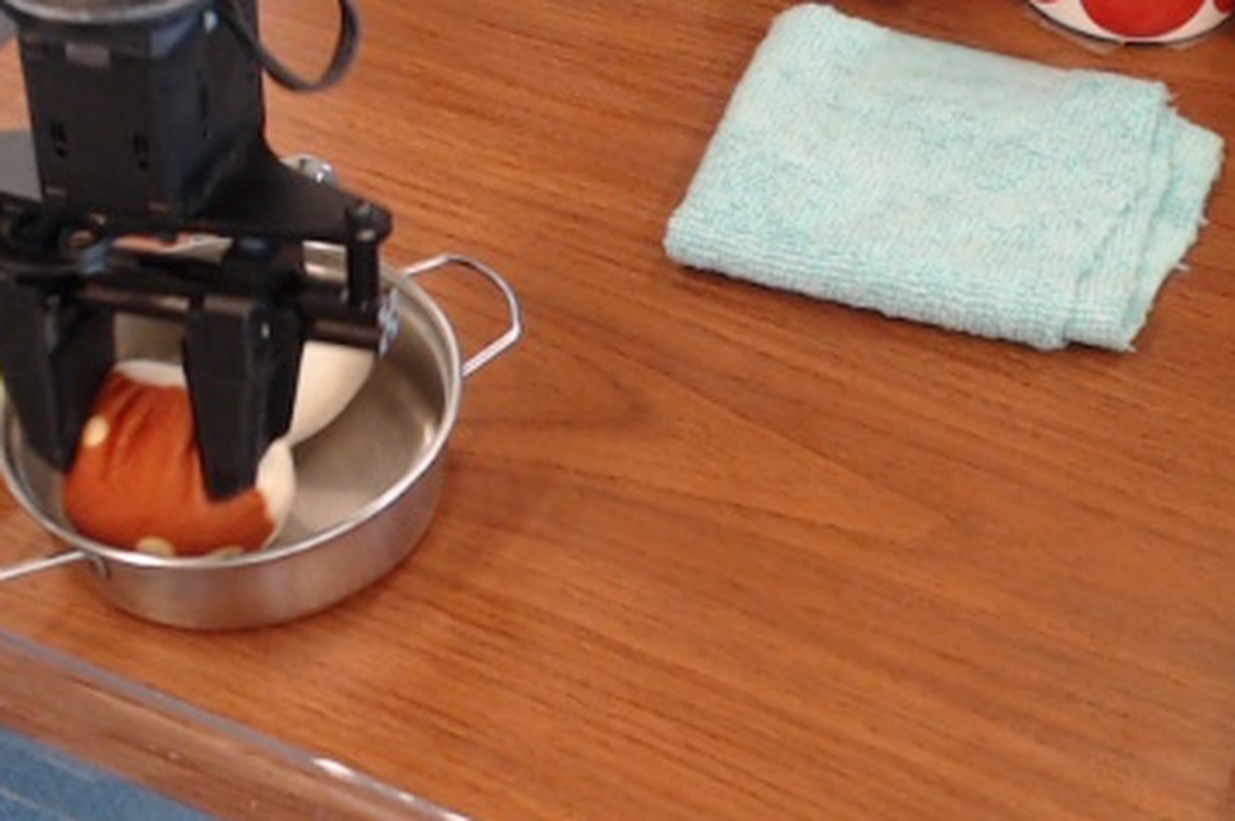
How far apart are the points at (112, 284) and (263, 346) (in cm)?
3.5
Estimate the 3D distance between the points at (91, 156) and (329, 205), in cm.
4.5
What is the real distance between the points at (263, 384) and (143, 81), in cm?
6.5
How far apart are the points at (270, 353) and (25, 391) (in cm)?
5.4
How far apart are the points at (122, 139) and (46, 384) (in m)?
0.06
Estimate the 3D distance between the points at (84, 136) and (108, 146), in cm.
0.5
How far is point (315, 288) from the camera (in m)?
0.41
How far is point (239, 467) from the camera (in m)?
0.42
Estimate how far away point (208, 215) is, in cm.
39.5
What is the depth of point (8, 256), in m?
0.41
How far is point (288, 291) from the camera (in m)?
0.41
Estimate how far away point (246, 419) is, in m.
0.41
